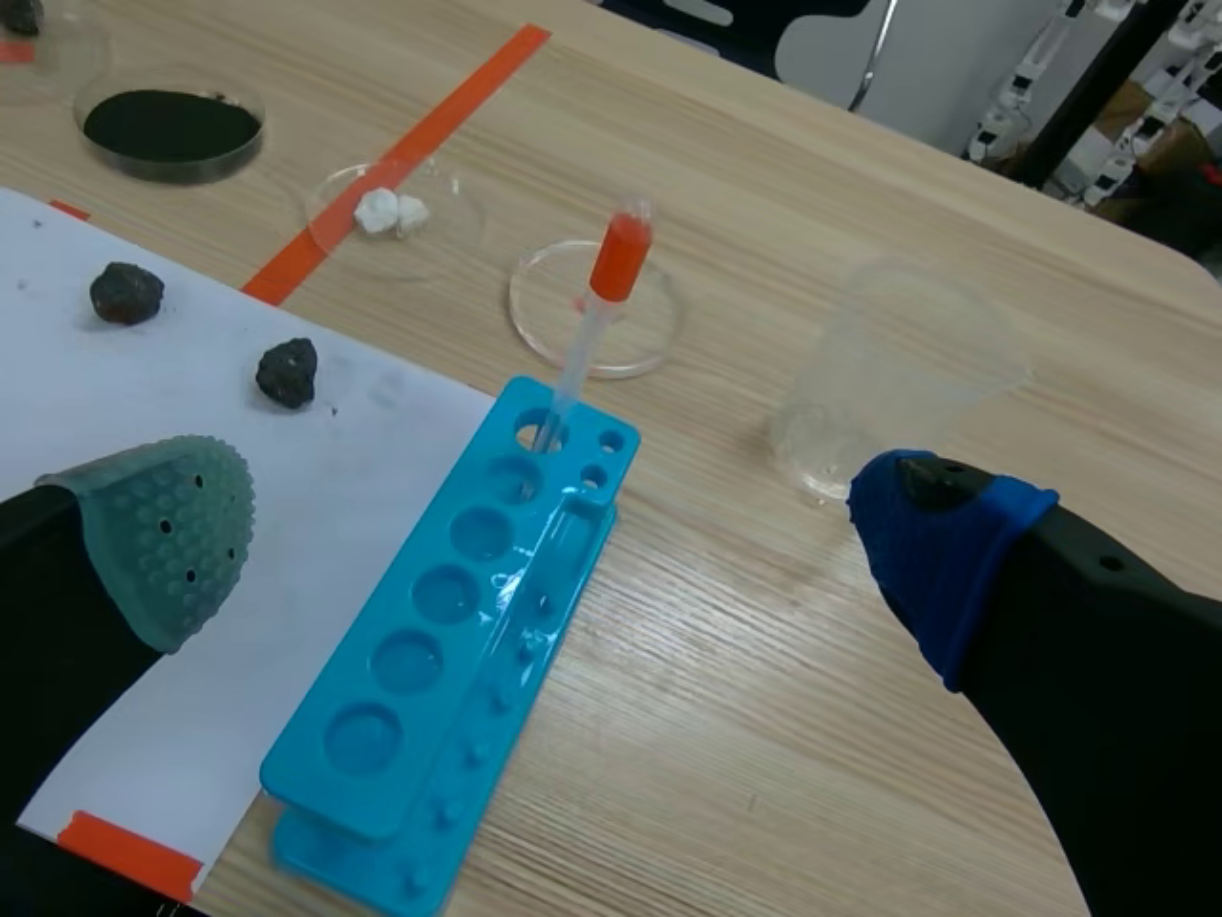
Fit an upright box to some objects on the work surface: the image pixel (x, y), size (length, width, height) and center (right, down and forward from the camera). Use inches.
- clear plastic beaker: [907, 348], [3.5, 3.0, 3.7], [4.9, -1.3, 13.2] in

